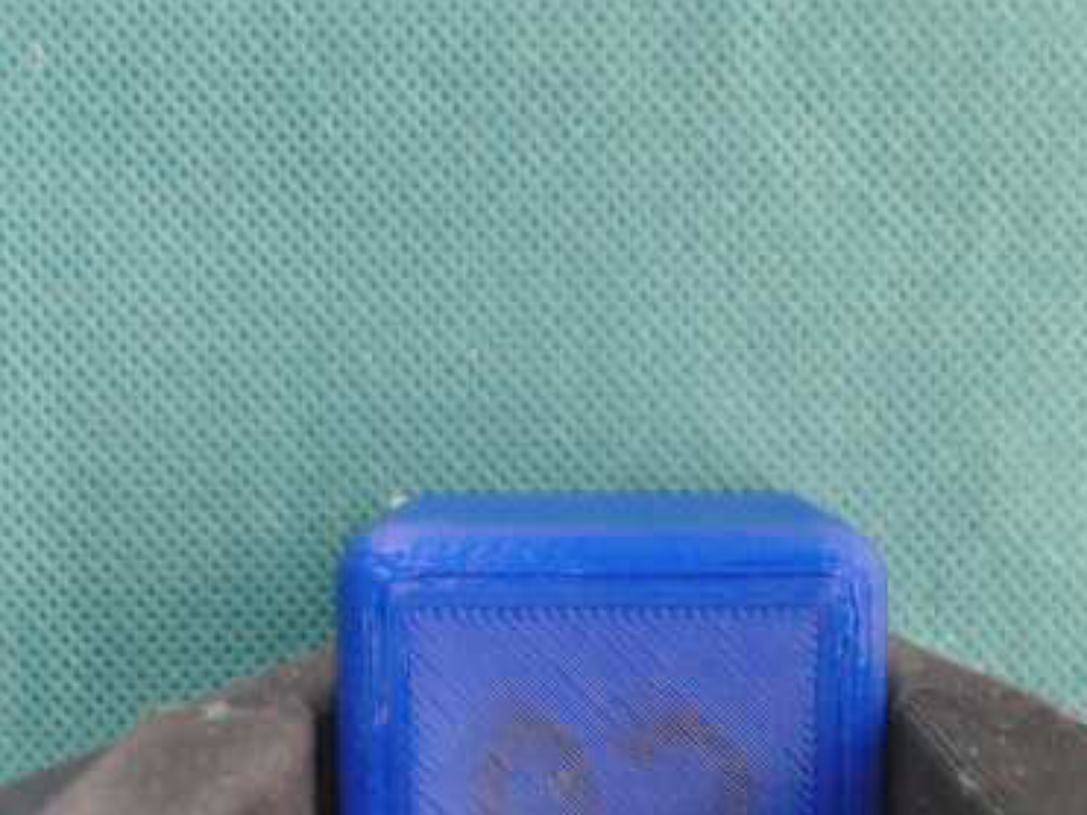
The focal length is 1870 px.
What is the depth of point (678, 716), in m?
0.133
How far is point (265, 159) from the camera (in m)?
0.165
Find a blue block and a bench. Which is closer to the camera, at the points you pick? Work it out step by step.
Blue block: at (610, 763), depth ≈ 13.4 cm
Bench: at (607, 194), depth ≈ 16.5 cm
Depths: 13.4 < 16.5
Answer: blue block
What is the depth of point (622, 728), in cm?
13.3
